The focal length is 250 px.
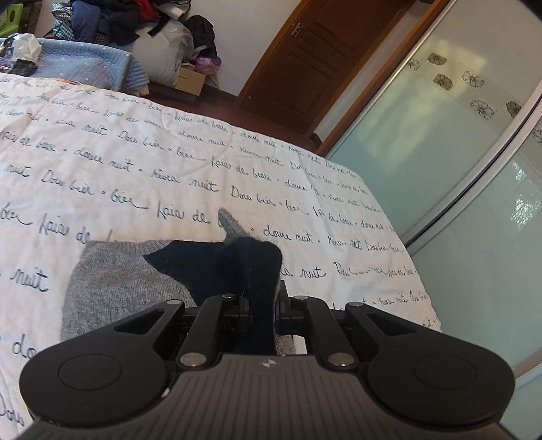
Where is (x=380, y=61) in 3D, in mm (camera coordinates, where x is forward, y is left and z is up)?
(1858, -1091, 1596)

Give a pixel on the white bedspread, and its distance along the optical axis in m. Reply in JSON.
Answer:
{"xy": [136, 162], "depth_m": 0.319}

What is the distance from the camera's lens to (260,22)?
1.622m

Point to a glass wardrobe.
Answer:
(440, 152)

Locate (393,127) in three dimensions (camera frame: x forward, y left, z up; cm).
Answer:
(107.8, -63.1, 49.9)

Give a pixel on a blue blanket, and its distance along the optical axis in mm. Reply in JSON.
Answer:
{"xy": [84, 67], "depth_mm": 449}

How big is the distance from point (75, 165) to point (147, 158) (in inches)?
4.40

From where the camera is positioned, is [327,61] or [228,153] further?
[327,61]

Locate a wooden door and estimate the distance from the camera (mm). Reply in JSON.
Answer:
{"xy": [304, 57], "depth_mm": 1924}

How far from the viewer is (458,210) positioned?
74.2 centimetres

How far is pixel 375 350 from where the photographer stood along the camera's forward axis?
0.064m

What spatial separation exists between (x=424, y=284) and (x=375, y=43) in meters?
2.352

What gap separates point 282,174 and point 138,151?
10.96 inches

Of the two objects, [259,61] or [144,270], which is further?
[259,61]

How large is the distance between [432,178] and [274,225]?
84.7cm

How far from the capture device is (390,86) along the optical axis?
111.3cm

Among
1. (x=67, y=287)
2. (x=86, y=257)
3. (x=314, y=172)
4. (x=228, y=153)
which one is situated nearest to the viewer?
(x=67, y=287)

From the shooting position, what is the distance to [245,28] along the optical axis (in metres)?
1.642

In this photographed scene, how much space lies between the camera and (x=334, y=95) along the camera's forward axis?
2.306m

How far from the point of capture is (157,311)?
84mm

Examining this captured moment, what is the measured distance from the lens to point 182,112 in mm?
473
